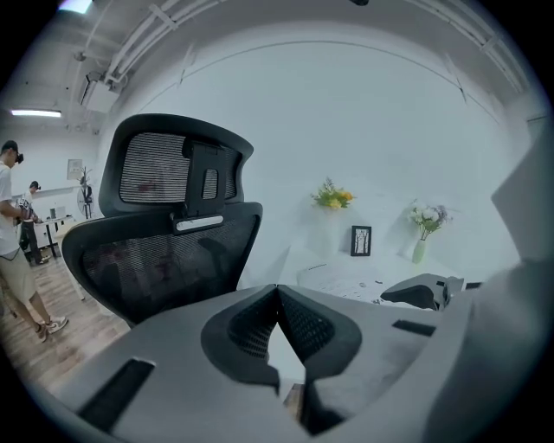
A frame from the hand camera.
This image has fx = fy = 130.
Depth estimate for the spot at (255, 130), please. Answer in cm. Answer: Roughly 65.2 cm.
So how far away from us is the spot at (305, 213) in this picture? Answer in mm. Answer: I'd estimate 673 mm.
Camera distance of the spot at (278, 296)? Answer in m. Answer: Maybe 0.099 m.
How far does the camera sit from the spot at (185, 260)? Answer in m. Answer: About 0.263 m.
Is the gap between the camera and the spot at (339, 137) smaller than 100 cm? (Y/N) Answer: Y
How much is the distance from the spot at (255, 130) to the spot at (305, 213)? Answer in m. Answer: It's about 0.546 m.
